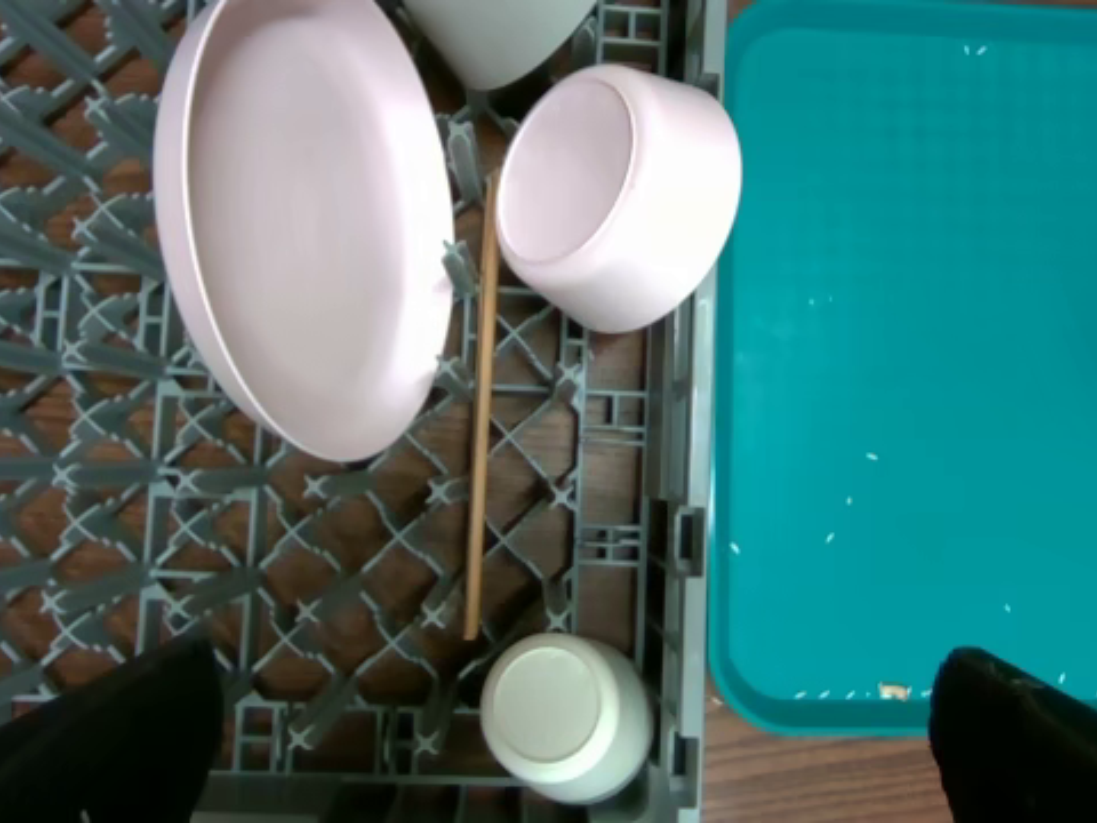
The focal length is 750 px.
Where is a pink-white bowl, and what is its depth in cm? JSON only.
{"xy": [615, 195], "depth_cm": 28.9}
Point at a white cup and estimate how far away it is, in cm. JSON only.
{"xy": [567, 714], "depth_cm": 29.5}
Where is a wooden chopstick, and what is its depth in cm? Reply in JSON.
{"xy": [481, 435], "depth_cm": 37.4}
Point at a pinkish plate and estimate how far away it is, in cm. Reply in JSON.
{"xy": [293, 218], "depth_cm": 28.6}
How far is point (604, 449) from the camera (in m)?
0.402
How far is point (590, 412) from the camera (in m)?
0.401
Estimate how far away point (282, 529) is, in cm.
38.0
